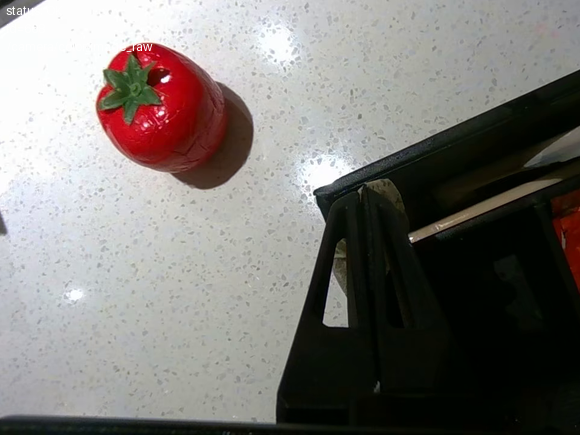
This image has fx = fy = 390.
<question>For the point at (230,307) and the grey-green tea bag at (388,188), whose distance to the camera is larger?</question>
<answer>the point at (230,307)</answer>
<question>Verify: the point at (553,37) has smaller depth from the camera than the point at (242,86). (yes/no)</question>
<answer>yes</answer>
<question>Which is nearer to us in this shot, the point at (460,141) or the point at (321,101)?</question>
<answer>the point at (460,141)</answer>
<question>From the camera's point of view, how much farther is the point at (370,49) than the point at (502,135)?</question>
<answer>approx. 103 mm</answer>
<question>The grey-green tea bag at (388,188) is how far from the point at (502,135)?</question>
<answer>approx. 58 mm</answer>
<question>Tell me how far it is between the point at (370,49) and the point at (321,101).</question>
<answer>approx. 48 mm</answer>
